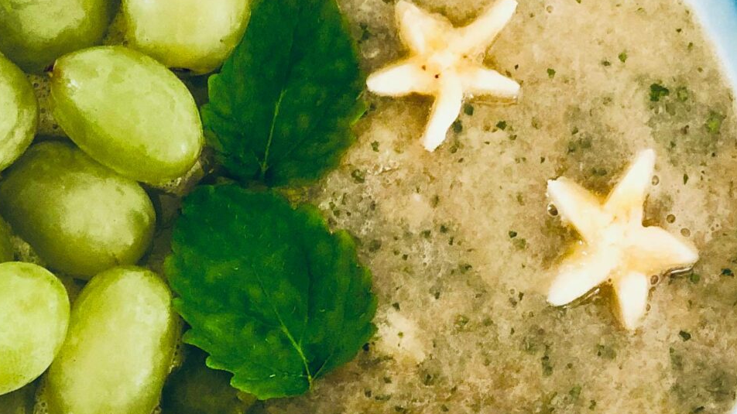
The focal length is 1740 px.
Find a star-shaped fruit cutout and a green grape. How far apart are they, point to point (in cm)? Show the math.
Star-shaped fruit cutout: pixel (615, 243), depth ~ 25.1 cm
Green grape: pixel (112, 356), depth ~ 23.9 cm
Difference in the image plane ~ 7.3 cm
Depth difference = 25.1 - 23.9 = 1.2 cm
Straight-line distance = sqrt(difference in the image plane**2 + depth difference**2) = sqrt(7.3**2 + 1.2**2) = 7.4 cm
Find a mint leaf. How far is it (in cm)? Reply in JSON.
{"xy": [286, 89], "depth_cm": 25.0}
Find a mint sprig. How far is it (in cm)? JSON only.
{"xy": [267, 289], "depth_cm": 24.4}
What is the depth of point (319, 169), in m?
0.25
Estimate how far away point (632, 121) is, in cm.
26.1
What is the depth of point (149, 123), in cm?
24.1
